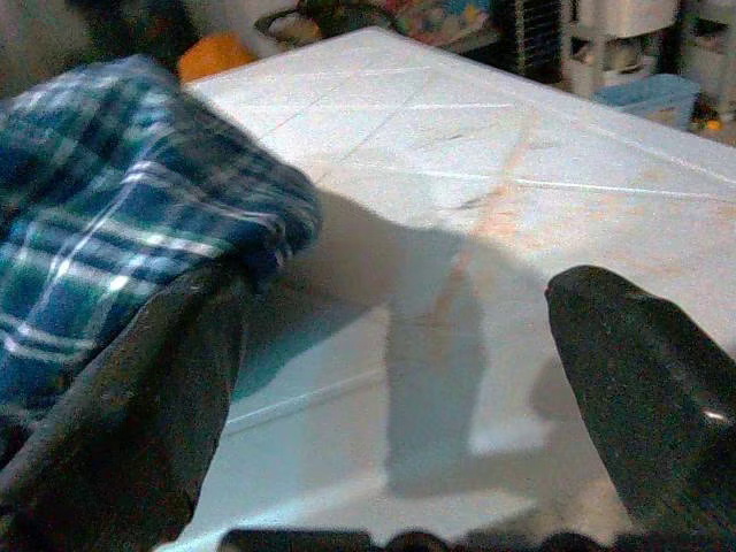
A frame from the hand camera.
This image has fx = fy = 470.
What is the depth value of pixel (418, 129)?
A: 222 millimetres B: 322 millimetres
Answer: B
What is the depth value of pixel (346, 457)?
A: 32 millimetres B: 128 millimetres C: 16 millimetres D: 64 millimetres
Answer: B
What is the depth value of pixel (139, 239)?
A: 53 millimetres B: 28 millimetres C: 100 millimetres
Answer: C
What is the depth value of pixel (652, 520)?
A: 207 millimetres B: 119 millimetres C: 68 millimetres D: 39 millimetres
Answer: C
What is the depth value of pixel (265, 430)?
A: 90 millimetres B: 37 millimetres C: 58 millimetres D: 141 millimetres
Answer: D
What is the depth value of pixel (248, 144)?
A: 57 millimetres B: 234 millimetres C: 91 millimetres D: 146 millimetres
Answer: D
